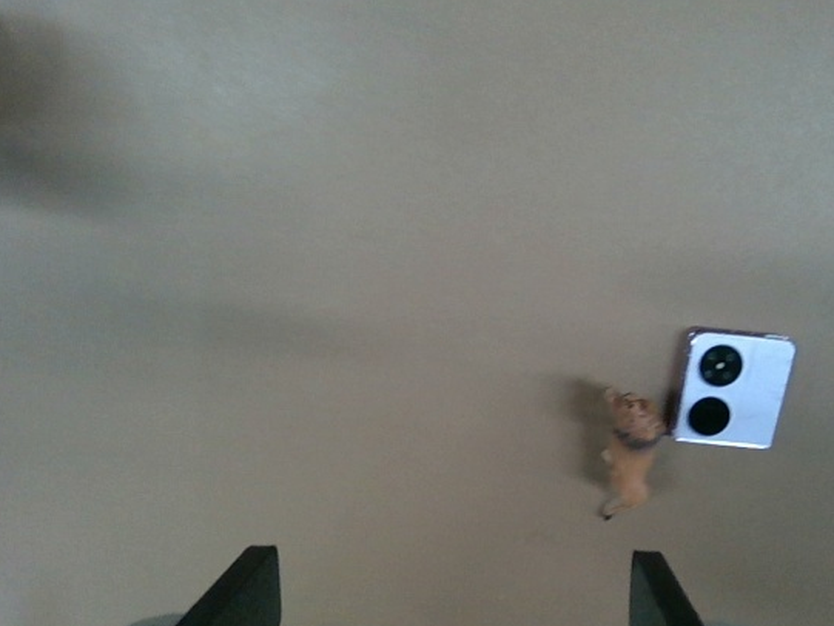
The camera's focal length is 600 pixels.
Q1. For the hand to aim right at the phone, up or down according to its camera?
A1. up

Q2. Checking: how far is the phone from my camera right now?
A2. 42.8 cm

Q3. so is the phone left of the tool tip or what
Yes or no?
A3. no

